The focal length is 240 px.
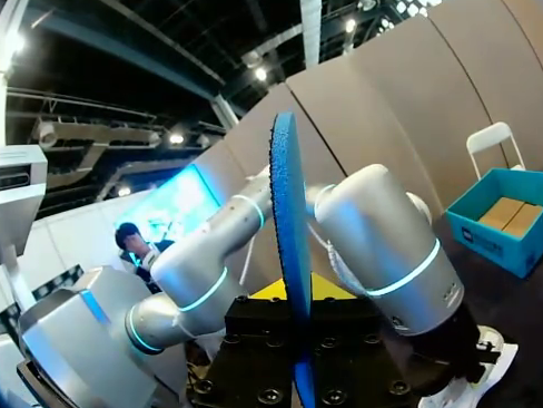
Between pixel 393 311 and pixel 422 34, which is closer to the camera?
pixel 393 311

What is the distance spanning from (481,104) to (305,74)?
59.98 inches

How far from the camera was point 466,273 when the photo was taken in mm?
504

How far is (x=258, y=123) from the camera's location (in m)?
1.807

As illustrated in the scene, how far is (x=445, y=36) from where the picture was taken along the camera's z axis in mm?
1138

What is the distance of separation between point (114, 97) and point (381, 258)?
541.5 centimetres

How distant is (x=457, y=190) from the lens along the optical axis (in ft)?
5.124

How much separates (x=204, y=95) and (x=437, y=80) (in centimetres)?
507.6

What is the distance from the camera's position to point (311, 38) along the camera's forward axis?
4.445 m

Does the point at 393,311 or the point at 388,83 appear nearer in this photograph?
the point at 393,311

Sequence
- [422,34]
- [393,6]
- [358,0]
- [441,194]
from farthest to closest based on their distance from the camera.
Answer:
[358,0]
[393,6]
[441,194]
[422,34]

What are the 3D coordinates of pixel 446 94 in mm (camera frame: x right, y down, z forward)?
(1387, -877, 1339)

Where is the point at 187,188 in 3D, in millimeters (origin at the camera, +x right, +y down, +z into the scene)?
(-759, -125, 2014)

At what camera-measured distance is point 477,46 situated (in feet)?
3.238

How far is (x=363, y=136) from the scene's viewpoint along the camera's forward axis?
5.312 feet

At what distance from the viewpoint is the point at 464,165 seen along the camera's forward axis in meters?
1.459

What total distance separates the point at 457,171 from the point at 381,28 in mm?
5207

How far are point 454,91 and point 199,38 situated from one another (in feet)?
14.994

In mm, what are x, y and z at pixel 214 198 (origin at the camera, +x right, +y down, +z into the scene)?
(-514, -40, 2056)

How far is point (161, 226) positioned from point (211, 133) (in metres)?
4.751

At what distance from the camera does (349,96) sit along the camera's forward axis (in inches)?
62.61

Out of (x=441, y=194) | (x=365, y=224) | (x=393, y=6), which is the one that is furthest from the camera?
(x=393, y=6)

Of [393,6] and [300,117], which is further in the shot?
[393,6]
